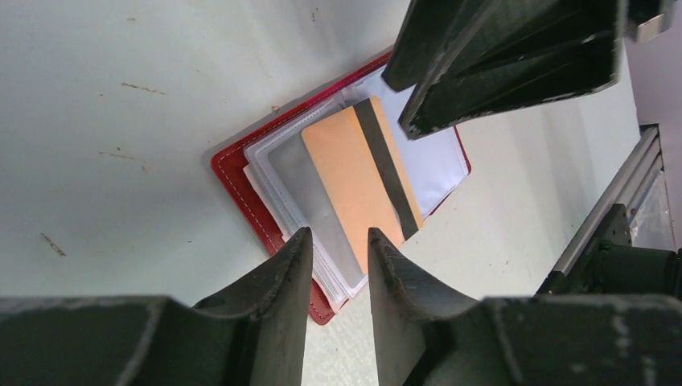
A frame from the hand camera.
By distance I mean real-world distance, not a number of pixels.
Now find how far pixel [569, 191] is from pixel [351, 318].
300 mm
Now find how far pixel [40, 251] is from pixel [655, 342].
162 mm
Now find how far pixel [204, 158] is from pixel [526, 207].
281 mm
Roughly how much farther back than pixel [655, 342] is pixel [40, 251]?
90 mm
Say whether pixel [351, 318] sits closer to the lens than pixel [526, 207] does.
Yes
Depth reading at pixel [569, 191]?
367 mm
